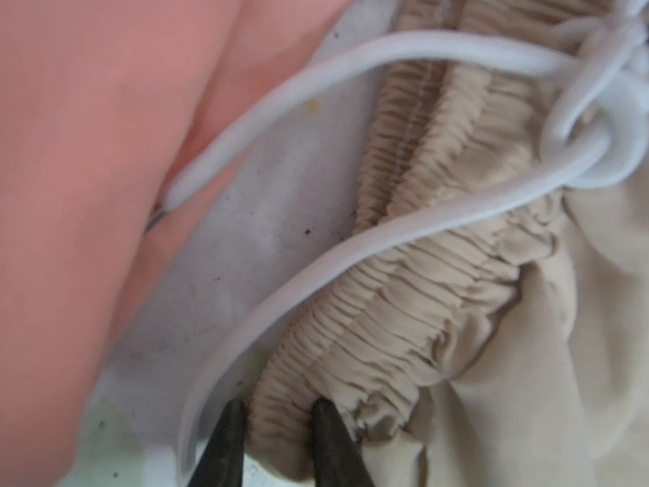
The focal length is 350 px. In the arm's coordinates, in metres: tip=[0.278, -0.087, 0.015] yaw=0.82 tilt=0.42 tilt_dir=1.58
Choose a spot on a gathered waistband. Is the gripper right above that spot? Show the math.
Gathered waistband: pixel (417, 266)
Going straight down, the gripper lands at: (278, 425)
Offset right in the picture ~ 0.029 m
Offset up in the picture ~ 0.042 m
Picture right, in the arm's axes = (cos(yaw), sin(yaw)) = (cos(0.82), sin(0.82)) = (0.682, 0.731)
Picture up, in the arm's axes = (-sin(yaw), cos(yaw)) = (-0.731, 0.682)
Move = offset right * picture right + offset up * picture up = 0.029 * (0.682, 0.731) + 0.042 * (-0.731, 0.682) = (-0.011, 0.050) m
Goal = tip + move = (0.278, -0.087) + (-0.011, 0.050) = (0.267, -0.037) m
Length of the move = sqrt((-0.011)**2 + 0.050**2) = 0.051 m
Lined up (within 0.02 m)? 0.051 >= 0.02, so no
